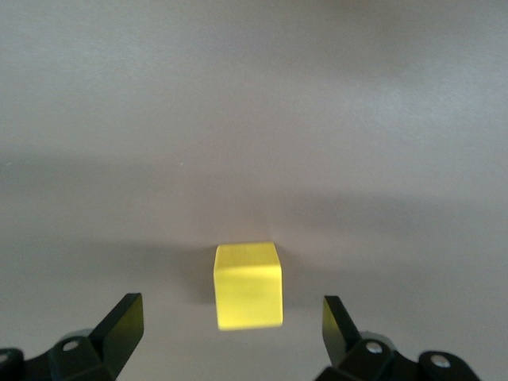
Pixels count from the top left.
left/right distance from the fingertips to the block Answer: right: 5 millimeters
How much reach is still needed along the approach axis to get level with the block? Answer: ~65 millimeters
